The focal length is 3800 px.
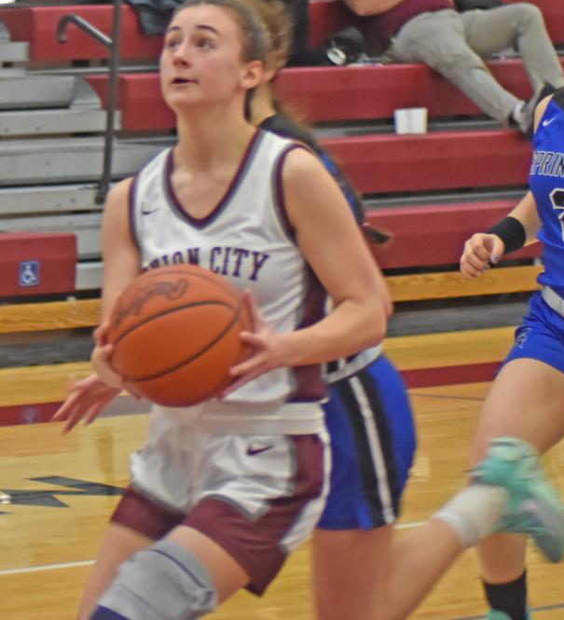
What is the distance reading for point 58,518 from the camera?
1134 centimetres

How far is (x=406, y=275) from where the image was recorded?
2020 centimetres

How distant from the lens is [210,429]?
597 cm

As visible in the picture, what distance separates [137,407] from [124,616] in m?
9.93

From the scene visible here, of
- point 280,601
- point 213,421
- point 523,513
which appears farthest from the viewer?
point 280,601

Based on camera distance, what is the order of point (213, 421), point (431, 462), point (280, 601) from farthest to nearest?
point (431, 462), point (280, 601), point (213, 421)

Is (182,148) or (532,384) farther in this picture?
(532,384)

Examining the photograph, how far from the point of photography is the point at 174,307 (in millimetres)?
5738

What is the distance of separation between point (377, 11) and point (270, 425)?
14941mm

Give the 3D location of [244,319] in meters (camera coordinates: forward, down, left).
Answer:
(5.78, 0.01, 0.06)

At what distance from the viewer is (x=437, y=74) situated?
69.2 feet

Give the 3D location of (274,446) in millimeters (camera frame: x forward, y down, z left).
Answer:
(5969, 214, 12)

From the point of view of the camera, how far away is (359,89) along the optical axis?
20693 millimetres

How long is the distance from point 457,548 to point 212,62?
122cm

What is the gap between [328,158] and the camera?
6784 mm

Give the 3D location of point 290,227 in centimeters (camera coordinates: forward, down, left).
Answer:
(609, -13, -1)

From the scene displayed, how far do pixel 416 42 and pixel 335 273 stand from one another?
14.8m

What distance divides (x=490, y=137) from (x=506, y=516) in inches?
547

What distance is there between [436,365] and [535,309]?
9084 mm

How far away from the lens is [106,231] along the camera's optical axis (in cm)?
633

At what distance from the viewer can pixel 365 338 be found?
6081 millimetres

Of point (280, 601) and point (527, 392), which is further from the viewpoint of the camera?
point (280, 601)

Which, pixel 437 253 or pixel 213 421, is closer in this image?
pixel 213 421
